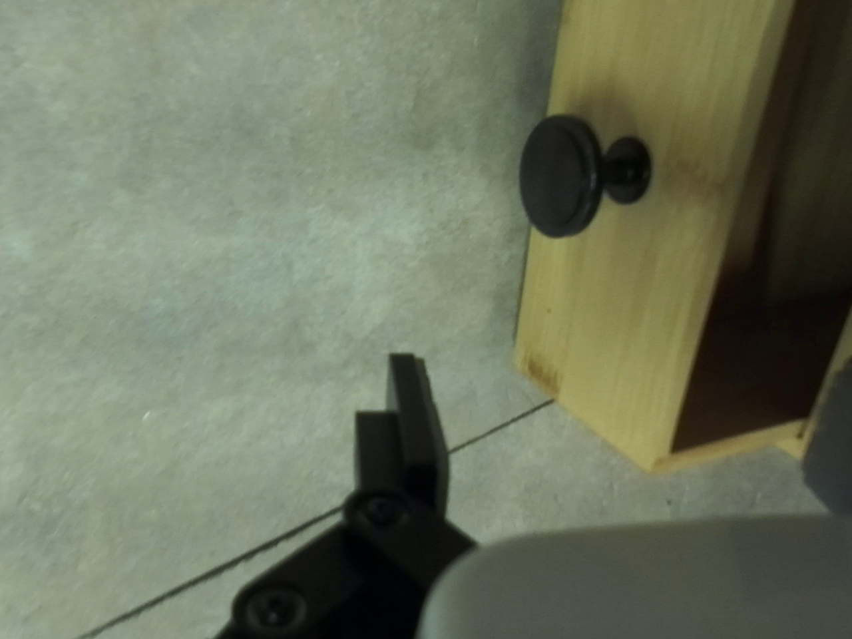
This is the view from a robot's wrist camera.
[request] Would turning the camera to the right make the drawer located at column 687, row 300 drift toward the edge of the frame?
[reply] no
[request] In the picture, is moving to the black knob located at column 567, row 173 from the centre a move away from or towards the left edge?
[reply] away from
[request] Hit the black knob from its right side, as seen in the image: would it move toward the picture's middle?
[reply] yes
